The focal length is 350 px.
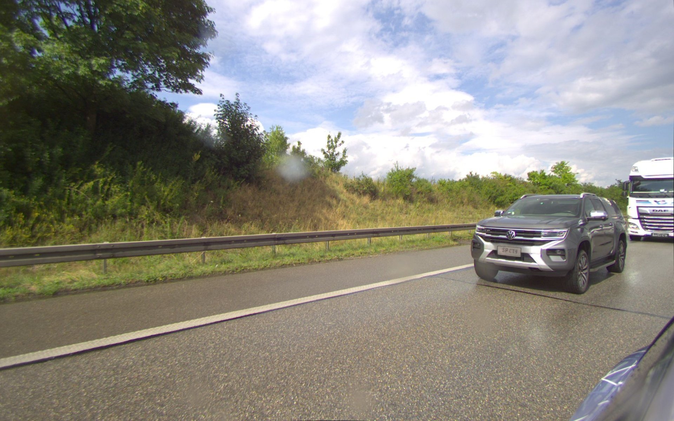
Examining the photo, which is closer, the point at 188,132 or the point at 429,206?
the point at 188,132

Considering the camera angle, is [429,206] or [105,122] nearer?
[105,122]

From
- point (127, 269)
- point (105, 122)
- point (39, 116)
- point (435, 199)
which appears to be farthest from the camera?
point (435, 199)

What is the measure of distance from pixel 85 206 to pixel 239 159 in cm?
621

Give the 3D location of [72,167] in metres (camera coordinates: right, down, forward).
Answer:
(-7.81, -1.14, 10.46)

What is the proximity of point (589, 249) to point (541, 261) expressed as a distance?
131 cm

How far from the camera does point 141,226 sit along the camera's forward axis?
1066 centimetres

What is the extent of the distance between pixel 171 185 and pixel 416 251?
8679mm

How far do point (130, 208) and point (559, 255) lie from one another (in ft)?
36.3

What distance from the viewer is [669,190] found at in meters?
15.9

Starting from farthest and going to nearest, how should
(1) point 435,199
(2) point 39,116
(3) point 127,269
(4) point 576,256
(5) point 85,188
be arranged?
1. (1) point 435,199
2. (2) point 39,116
3. (5) point 85,188
4. (3) point 127,269
5. (4) point 576,256

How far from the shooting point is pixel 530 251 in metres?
6.55

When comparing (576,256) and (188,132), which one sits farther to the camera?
(188,132)

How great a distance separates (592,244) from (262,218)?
10.7 m

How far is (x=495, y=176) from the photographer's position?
42.0 m

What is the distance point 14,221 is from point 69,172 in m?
2.12

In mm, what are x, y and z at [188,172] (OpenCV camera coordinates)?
(-5605, -1286, 13565)

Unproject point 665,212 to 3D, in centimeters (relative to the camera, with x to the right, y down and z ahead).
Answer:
(1528, 25, 1597)

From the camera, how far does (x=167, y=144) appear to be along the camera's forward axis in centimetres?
1398

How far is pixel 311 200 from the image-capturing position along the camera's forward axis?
58.7ft

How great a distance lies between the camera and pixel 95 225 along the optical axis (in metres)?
9.71

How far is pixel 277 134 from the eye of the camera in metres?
38.7

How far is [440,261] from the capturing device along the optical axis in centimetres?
958
